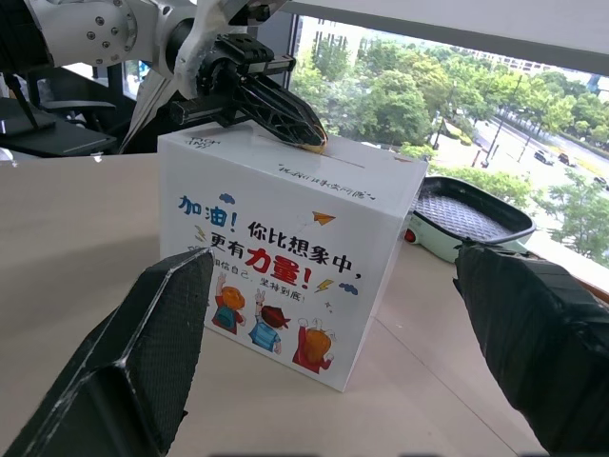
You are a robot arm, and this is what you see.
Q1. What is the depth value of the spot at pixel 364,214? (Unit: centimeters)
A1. The camera is 21.4 cm from the spot at pixel 364,214.

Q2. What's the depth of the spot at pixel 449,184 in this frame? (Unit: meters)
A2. 0.595 m.

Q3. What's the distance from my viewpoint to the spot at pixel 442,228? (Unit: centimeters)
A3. 46.0 cm, roughly.

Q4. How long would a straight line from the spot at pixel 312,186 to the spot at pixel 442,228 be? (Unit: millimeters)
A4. I get 287 mm.

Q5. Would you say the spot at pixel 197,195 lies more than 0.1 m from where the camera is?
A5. yes

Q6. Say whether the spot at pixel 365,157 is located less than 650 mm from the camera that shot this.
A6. yes

